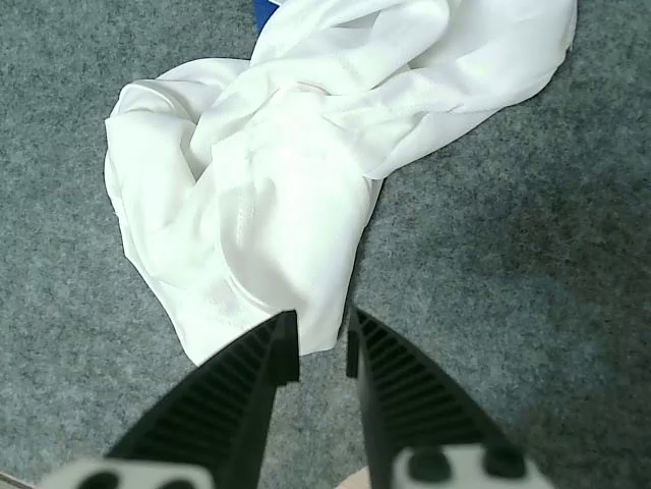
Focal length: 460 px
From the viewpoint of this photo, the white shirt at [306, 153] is 20.9 centimeters away.
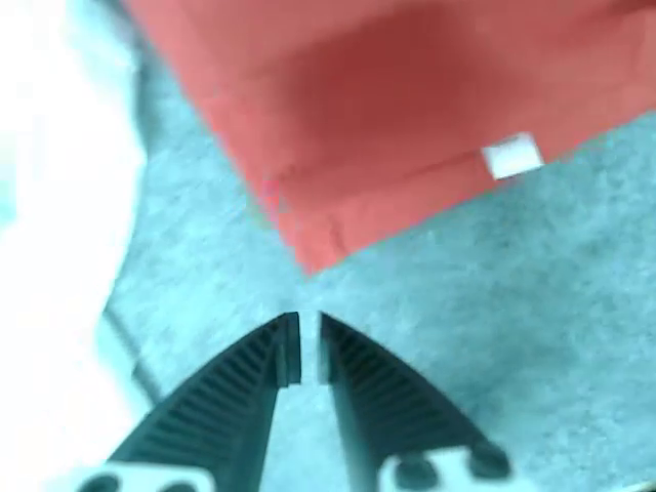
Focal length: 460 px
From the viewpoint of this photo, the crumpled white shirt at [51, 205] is 16.0 centimeters away.
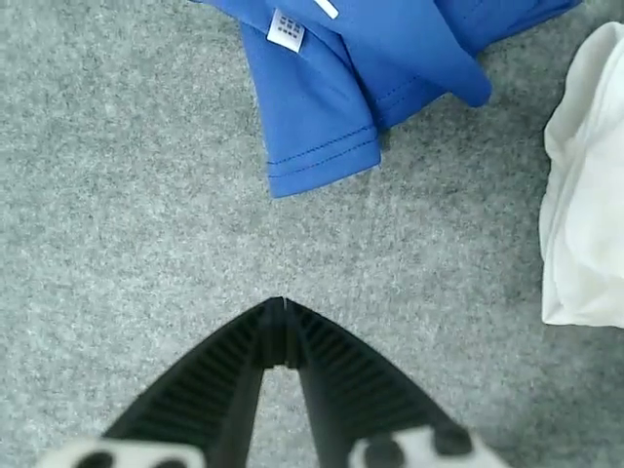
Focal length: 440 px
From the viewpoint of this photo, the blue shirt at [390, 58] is 17.8 centimeters away.
